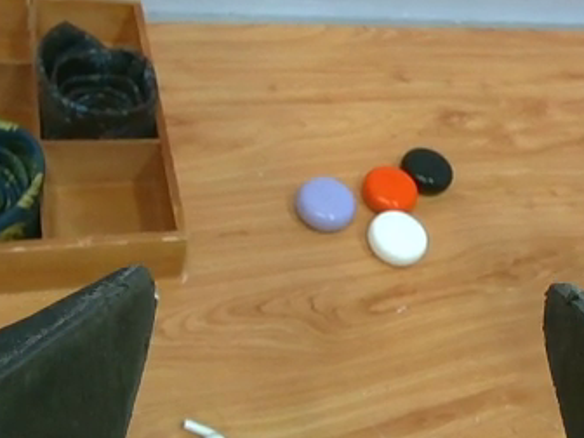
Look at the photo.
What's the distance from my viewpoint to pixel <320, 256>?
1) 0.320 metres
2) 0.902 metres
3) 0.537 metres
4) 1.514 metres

3)

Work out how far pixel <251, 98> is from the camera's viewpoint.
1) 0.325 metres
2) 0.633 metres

2)

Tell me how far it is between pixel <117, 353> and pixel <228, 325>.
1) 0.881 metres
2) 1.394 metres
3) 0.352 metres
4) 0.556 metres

3)

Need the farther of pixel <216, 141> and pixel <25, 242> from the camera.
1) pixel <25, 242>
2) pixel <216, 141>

2)

